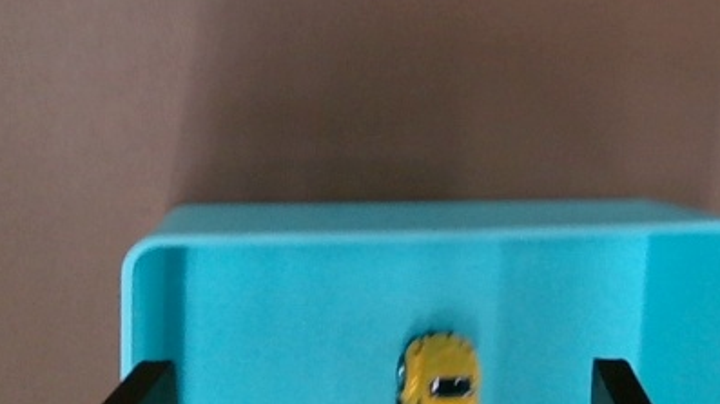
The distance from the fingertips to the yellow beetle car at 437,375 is 23.7 centimetres.
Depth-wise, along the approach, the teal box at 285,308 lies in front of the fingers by 22.0 centimetres.
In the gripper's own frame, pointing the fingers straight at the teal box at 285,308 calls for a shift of 7.0 centimetres left and 6.9 centimetres down.
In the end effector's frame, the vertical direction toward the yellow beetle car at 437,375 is down.
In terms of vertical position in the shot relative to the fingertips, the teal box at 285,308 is further up.
